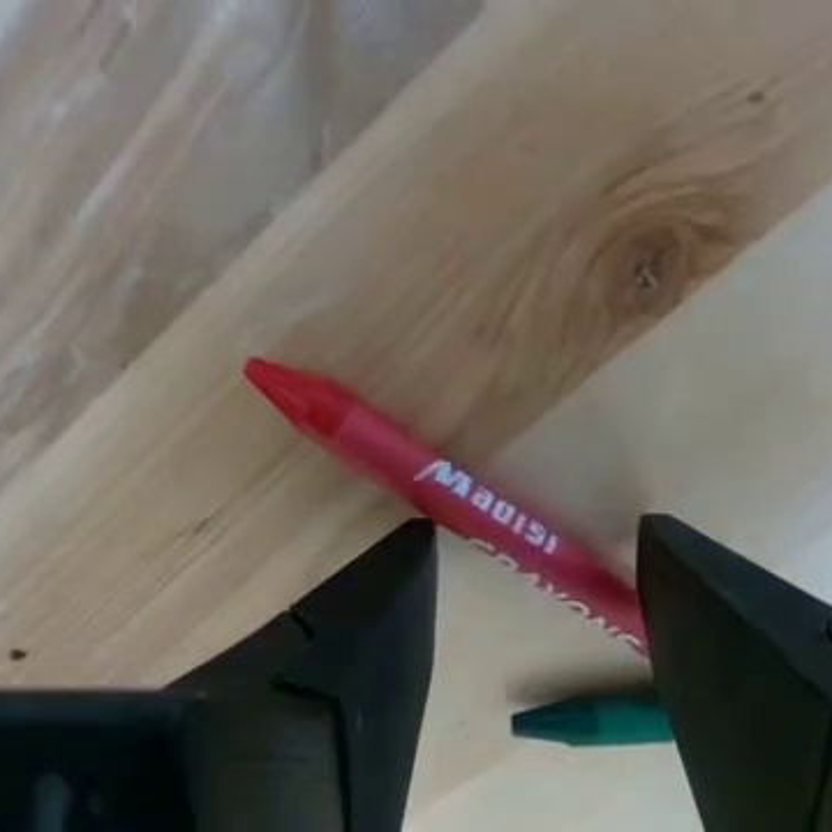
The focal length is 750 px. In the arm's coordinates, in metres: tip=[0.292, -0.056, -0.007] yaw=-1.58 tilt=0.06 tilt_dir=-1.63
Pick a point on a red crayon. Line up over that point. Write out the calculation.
Red crayon: pixel (424, 479)
Where the gripper would land: (543, 553)
Offset right in the picture ≈ -0.017 m
Offset up in the picture ≈ 0.013 m
Picture right, in the arm's axes = (cos(yaw), sin(yaw)) = (cos(-1.58), sin(-1.58)) = (-0.009, -1.000)
Picture up, in the arm's axes = (-sin(yaw), cos(yaw)) = (1.000, -0.009)
Move = offset right × picture right + offset up × picture up = -0.017 × (-0.009, -1.000) + 0.013 × (1.000, -0.009) = (0.013, 0.017) m
Goal = tip + move = (0.292, -0.056) + (0.013, 0.017) = (0.305, -0.039) m
Length of the move = √(0.013² + 0.017²) = 0.021 m
Lined up already (within 0.02 m)? 0.021 ≥ 0.02, so no
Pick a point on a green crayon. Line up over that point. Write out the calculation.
Green crayon: pixel (597, 722)
Where the gripper would land: (543, 553)
Offset right in the picture ≈ 0.010 m
Offset up in the picture ≈ -0.031 m
Picture right, in the arm's axes = (cos(yaw), sin(yaw)) = (cos(-1.58), sin(-1.58)) = (-0.009, -1.000)
Picture up, in the arm's axes = (-sin(yaw), cos(yaw)) = (1.000, -0.009)
Move = offset right × picture right + offset up × picture up = 0.010 × (-0.009, -1.000) + (-0.031) × (1.000, -0.009) = (-0.031, -0.010) m
Goal = tip + move = (0.292, -0.056) + (-0.031, -0.010) = (0.261, -0.066) m
Length of the move = √((-0.031)² + (-0.010)²) = 0.033 m
Lined up already (within 0.02 m)? 0.033 ≥ 0.02, so no
